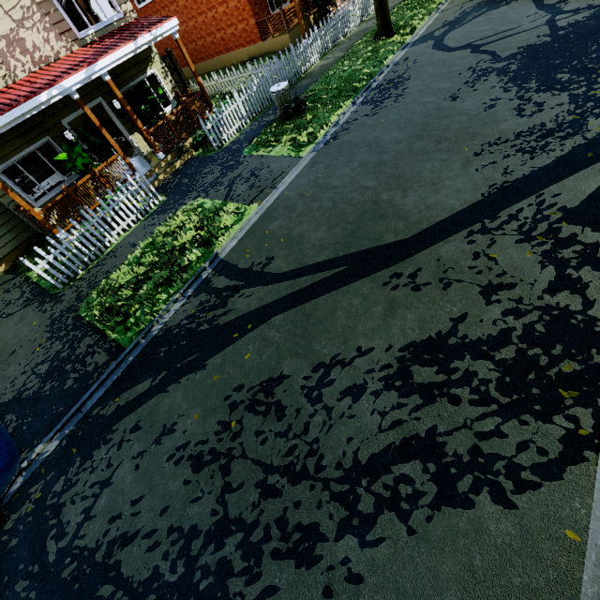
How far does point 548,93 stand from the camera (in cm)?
658

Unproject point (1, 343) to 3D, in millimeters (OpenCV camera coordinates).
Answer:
(-7663, 1119, 7699)

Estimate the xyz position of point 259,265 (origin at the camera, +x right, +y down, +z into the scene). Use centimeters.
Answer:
(-86, -72, 629)

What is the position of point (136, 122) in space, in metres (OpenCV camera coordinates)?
(-5.65, -6.14, 10.37)

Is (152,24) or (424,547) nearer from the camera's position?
(424,547)

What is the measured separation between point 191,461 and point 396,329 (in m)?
3.38

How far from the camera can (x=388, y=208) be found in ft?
19.7

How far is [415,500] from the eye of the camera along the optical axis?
3051 millimetres

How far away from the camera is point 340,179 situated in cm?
729

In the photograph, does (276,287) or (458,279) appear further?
(276,287)

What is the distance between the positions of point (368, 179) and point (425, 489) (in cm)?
606

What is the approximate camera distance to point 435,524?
289 centimetres

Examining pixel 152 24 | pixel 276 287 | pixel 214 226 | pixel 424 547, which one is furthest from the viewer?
pixel 152 24

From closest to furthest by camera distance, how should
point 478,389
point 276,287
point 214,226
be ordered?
point 478,389, point 276,287, point 214,226

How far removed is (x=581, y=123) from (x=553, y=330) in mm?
4785

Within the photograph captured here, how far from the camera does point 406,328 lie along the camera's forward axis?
4258 mm

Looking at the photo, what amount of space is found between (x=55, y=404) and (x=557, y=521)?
7602mm

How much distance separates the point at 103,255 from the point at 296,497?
8.78 meters

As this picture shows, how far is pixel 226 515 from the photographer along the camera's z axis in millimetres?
3553

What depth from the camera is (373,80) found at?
34.5 feet

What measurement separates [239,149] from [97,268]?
6023 millimetres

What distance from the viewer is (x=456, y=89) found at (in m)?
8.11

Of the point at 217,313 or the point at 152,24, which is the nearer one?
the point at 217,313
